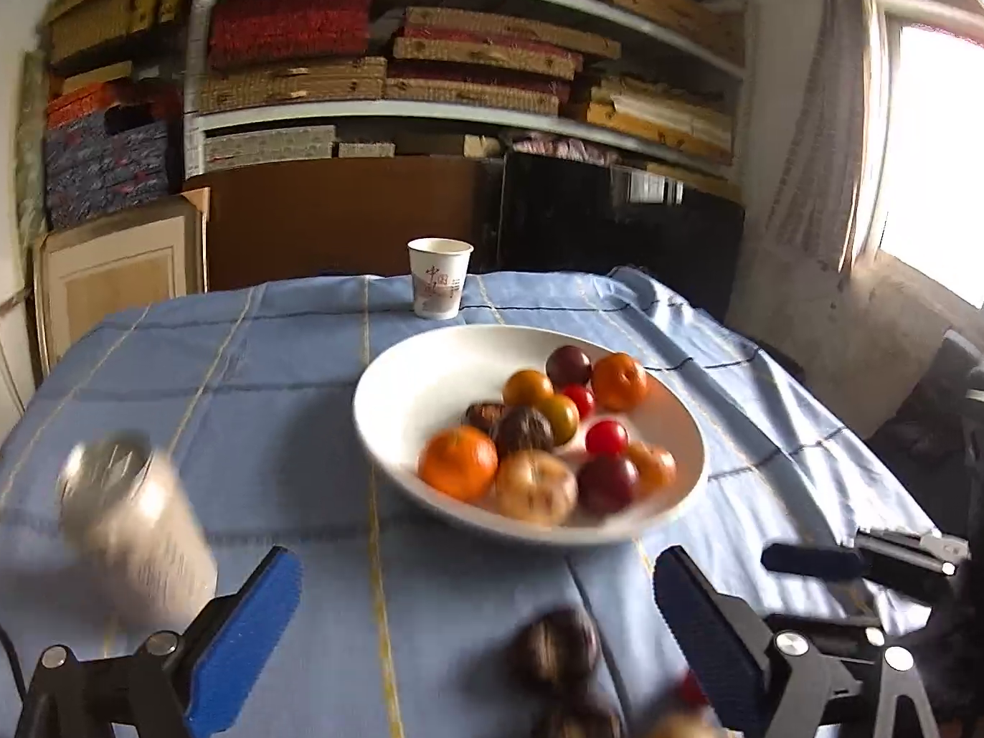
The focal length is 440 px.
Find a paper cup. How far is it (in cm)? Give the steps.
Pixel: (440, 277)
Endpoints: (411, 278), (465, 278)
Size in the image = 465 - 411 = 54 px
Actual size: about 6.2 cm
Depth = focal length * actual size / size in the image = 440 * 6.2 / 54 = 50.5 cm
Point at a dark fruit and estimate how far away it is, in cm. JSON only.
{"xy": [555, 650], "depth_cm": 17.9}
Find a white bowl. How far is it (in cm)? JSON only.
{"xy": [397, 389], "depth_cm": 33.3}
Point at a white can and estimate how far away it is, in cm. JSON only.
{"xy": [135, 525], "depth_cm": 13.6}
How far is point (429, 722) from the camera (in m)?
0.16
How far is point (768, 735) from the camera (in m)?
0.04
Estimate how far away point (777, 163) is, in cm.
112.2
